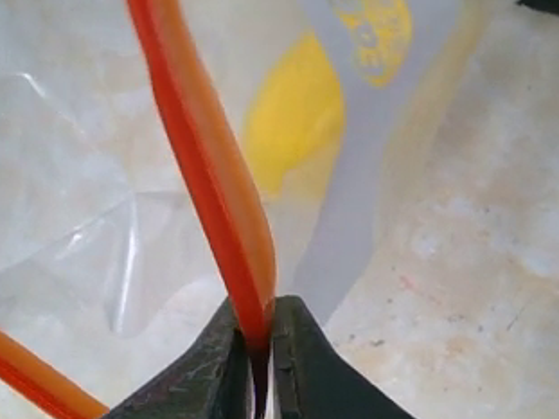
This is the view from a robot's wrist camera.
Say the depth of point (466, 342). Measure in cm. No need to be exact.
36 centimeters
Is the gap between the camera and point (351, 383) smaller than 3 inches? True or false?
False
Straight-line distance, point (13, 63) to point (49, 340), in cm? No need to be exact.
19 centimeters
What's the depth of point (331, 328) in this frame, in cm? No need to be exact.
39 centimeters
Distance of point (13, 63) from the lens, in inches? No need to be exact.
19 inches
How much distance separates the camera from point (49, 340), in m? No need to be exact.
0.45 meters
